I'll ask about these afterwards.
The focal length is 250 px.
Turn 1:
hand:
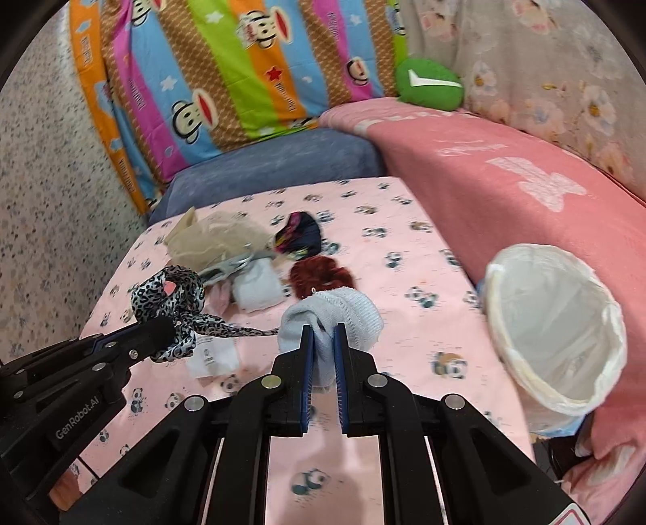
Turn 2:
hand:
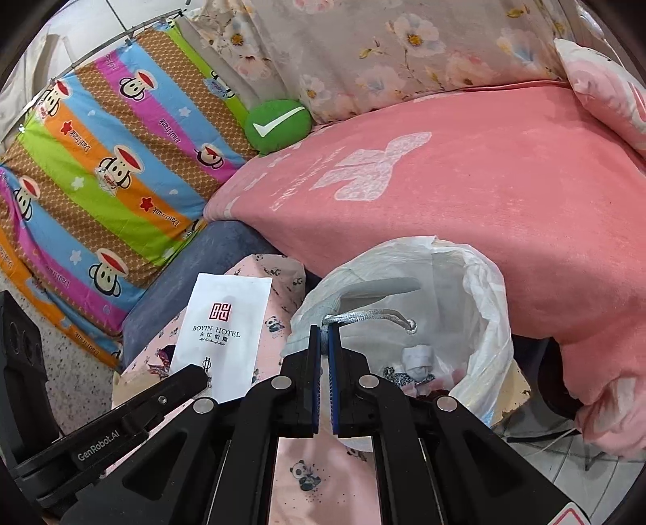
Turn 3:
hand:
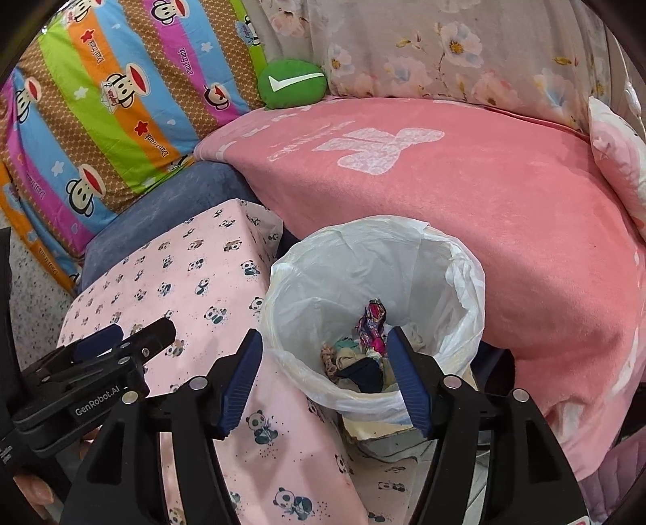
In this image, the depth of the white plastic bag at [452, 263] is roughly 265 millimeters.
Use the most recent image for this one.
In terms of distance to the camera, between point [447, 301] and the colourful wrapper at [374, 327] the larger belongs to the colourful wrapper at [374, 327].
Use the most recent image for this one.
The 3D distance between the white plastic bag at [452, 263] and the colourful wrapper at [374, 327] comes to 205 millimeters.
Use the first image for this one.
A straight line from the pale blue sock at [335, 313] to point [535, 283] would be 386 millimeters long.
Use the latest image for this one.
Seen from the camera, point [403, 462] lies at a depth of 308 millimeters.
